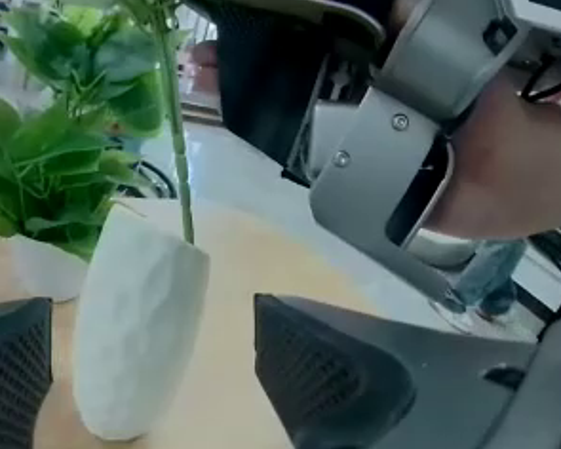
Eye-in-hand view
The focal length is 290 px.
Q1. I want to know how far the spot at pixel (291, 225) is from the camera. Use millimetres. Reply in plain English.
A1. The spot at pixel (291, 225) appears at a camera distance of 1913 millimetres.

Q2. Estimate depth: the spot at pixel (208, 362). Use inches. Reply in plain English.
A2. The estimated depth of the spot at pixel (208, 362) from the camera is 13.0 inches.

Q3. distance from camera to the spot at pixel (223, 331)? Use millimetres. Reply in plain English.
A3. From the lens, the spot at pixel (223, 331) is about 380 millimetres away.

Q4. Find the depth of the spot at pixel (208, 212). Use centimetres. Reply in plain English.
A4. Looking through the camera, the spot at pixel (208, 212) is about 63.0 centimetres away.

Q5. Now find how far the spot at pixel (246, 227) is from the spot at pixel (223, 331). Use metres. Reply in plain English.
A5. Going straight from the spot at pixel (223, 331) to the spot at pixel (246, 227) covers 0.296 metres.

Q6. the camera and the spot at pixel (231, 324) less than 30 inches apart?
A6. yes

